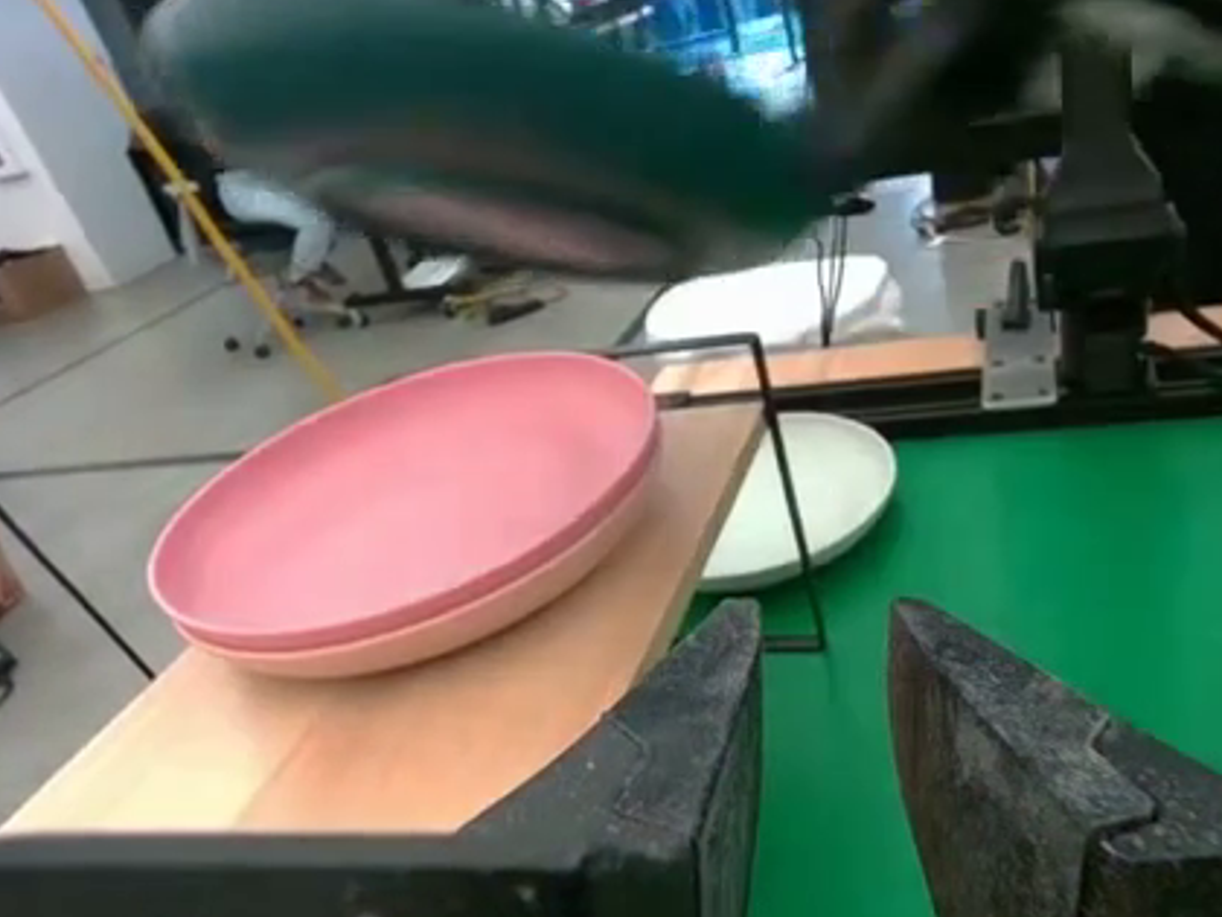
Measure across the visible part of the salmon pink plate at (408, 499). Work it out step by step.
Physical size ≈ 18.5 cm
Edges: (165, 605), (649, 398)
Apparent size = √((649 - 165)² + (605 - 398)²) = 526 px
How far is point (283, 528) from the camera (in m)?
0.372
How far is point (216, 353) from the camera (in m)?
4.101
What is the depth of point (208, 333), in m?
4.414
